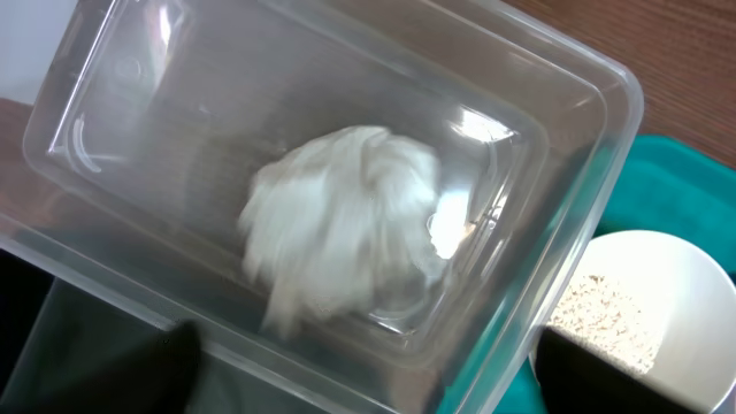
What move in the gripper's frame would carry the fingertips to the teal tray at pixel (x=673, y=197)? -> Right 20.6 cm, down 3.1 cm, forward 15.7 cm
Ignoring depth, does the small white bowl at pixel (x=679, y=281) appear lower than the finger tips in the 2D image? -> No
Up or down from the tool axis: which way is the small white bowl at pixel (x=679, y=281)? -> Down
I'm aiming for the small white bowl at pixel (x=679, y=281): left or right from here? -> Right
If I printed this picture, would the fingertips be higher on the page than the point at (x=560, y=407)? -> Yes
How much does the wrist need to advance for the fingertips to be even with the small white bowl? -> 11.2 cm
